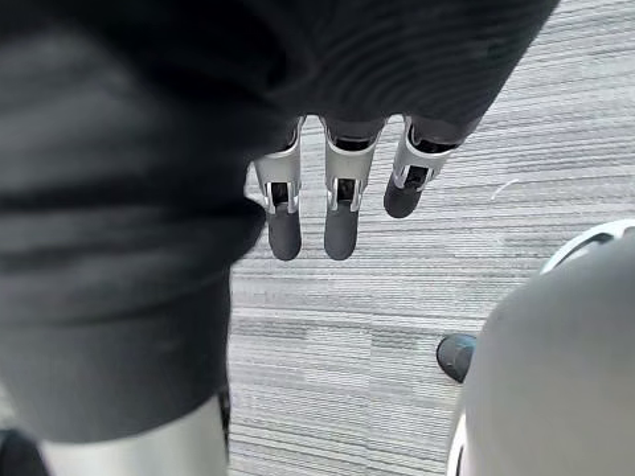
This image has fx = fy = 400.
Pixel column 491, row 40 has a depth from the camera of 2.8 in.
By my estimate, pixel column 429, row 294 is 20.8 in from the camera.
Seen from the camera, pixel column 453, row 274 lies at a depth of 20.5 in.
Pixel column 614, row 243 appears at a camera distance of 5.7 in.
Pixel column 557, row 303 appears at a camera distance of 5.4 in.
